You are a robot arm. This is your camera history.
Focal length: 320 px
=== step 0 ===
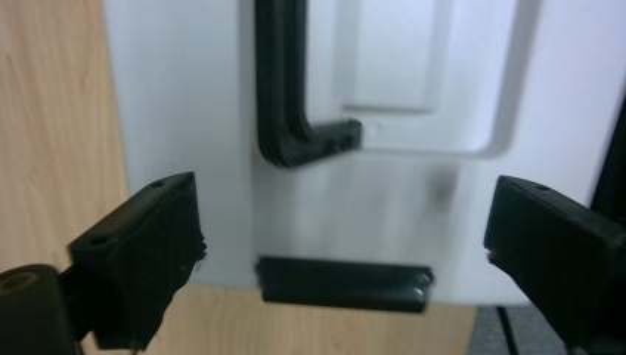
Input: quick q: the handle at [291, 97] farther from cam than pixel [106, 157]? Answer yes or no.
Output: no
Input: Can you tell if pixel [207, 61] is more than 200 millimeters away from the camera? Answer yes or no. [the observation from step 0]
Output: no
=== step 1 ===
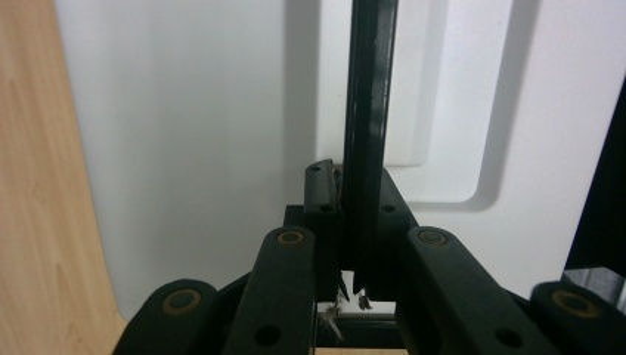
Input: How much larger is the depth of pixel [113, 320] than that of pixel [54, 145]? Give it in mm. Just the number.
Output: 51
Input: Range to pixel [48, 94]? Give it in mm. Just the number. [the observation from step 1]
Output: 279
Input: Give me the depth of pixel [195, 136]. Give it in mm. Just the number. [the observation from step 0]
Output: 140
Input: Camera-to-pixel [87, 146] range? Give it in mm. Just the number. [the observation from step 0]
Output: 276
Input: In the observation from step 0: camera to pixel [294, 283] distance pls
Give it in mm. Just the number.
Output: 137
